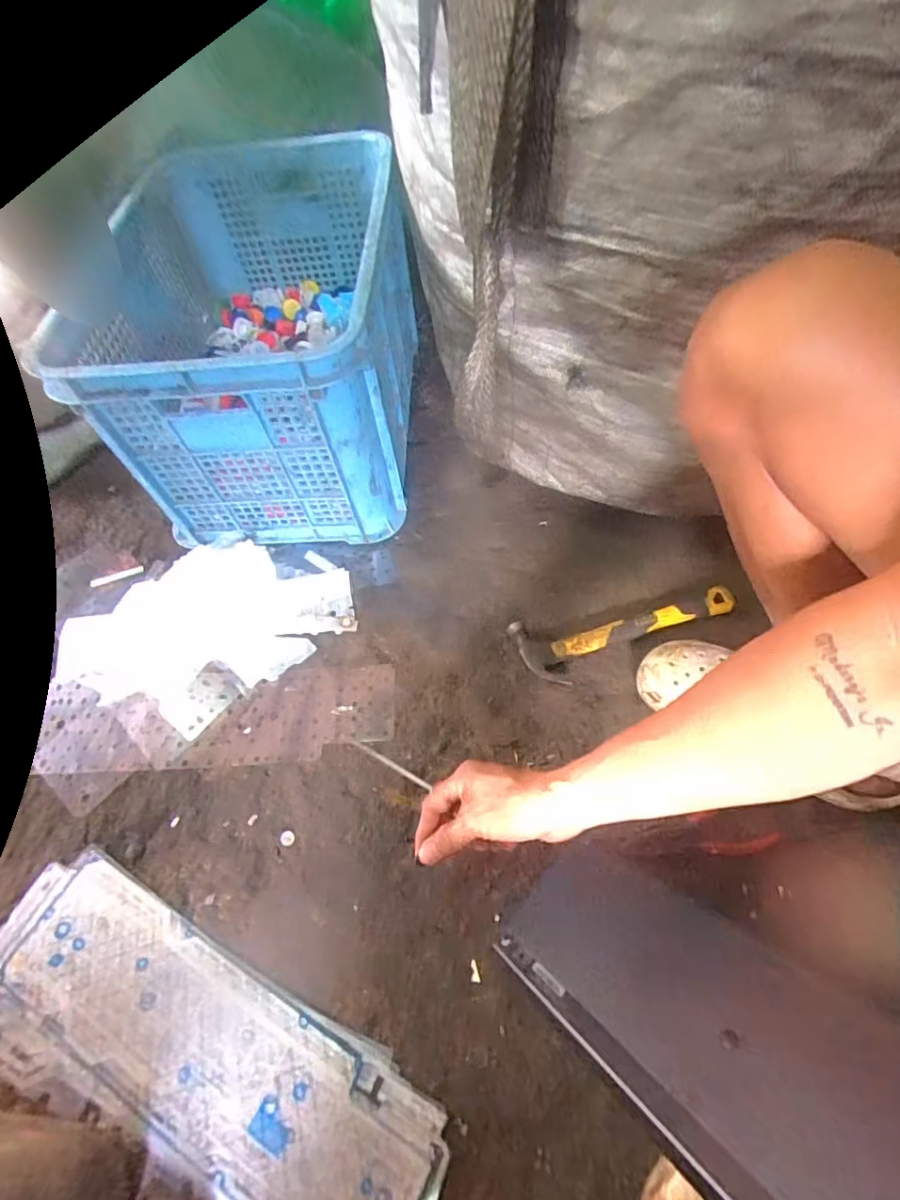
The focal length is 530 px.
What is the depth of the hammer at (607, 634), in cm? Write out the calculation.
Opposite edges: (515, 649), (735, 608)
Actual size parallel to the image plane ≈ 28.1 cm
Size in the image = √((735 - 515)² + (649 - 608)²) = 224 px
Distance = focal length × actual size / size in the image = 530 × 28.1 / 224 = 66.5 cm
